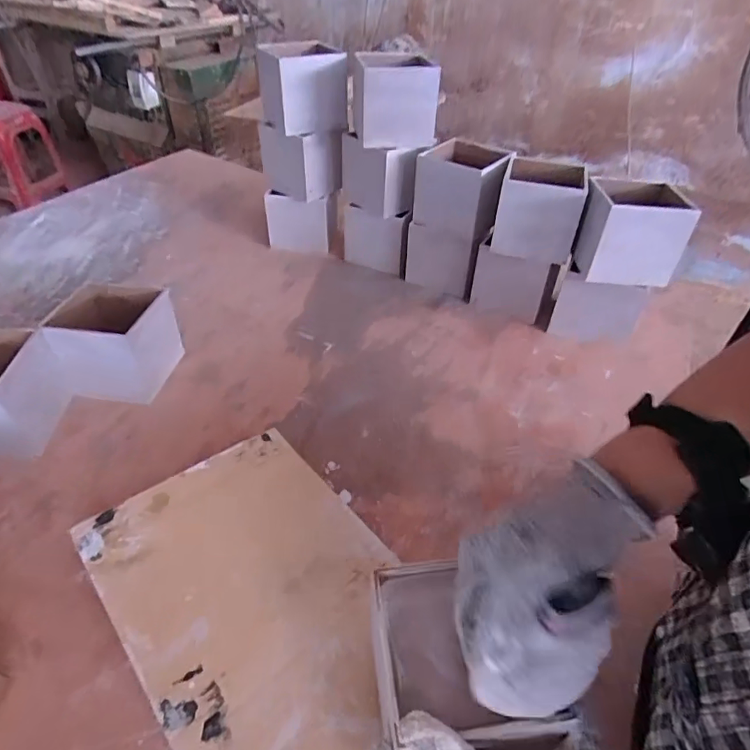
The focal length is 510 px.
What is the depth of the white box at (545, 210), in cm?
74.9
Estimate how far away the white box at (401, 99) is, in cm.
78.0
